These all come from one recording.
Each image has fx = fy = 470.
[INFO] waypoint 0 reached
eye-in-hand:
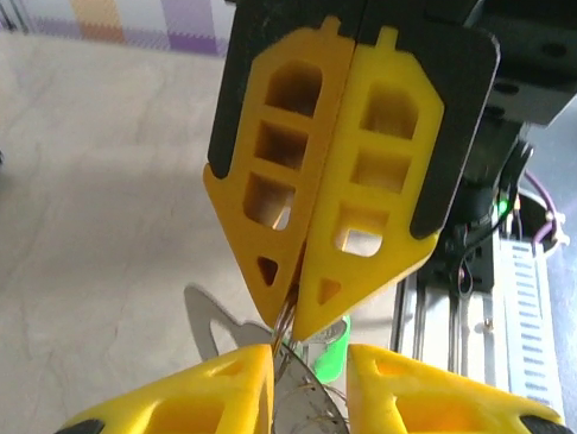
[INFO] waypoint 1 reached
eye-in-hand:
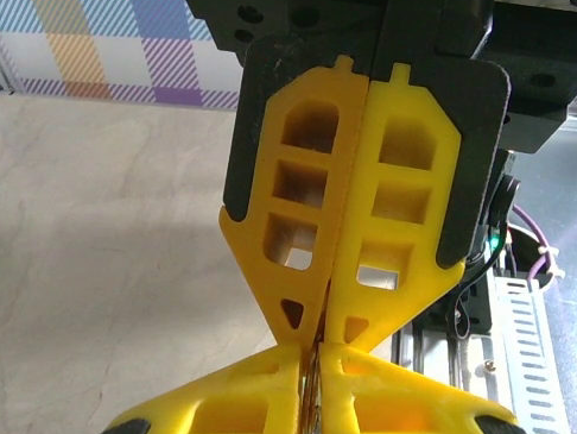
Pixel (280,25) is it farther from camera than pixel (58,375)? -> Nope.
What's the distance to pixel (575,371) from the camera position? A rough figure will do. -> Around 15 inches.
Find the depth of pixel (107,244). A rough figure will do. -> Around 21 inches.
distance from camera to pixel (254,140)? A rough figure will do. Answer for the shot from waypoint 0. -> Around 4 inches.
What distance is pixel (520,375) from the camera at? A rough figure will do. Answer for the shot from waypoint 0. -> Around 15 inches.
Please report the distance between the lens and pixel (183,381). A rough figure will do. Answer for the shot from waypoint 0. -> Around 3 inches.
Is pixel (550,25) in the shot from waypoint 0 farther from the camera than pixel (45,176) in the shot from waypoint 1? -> Nope.
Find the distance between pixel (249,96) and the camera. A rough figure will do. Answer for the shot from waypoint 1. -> Around 4 inches.
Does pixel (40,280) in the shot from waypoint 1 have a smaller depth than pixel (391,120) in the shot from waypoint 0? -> Nope.
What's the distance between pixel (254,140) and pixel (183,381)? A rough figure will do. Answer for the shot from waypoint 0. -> Around 2 inches.
